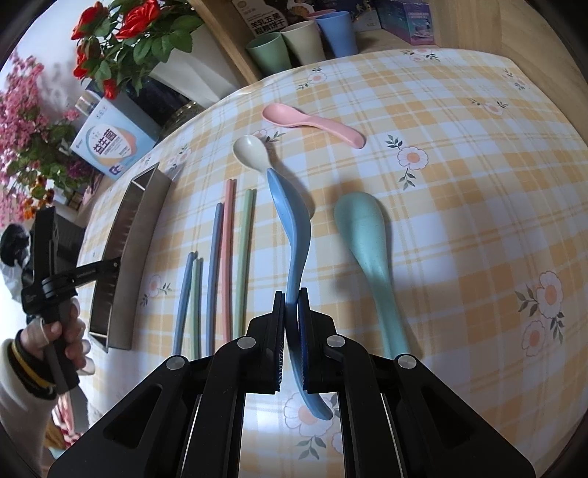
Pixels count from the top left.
Tell me which of the blue spoon at [290, 221] and the loose chopsticks at [226, 258] is more distant from the lens.
Answer:
loose chopsticks
So how far away from us is point [410, 105] in this picture? In centimetres, please. Digits only.
Answer:
20.1
In three-dimensional space, how far apart are the table at [459, 129] and the loose chopsticks at [226, 258]? In centimetres, please. Digits only.
Answer:
27.6
Please tell me the depth of the table at [459, 129] as seen from the camera. In centimetres, please. Digits only.
Answer:
16.5
what depth is point [314, 128] at
In centimetres, please. Digits only.
Answer:
24.0
Of the two, point [188, 243] and point [113, 136], which one is farther back?
Answer:
point [113, 136]
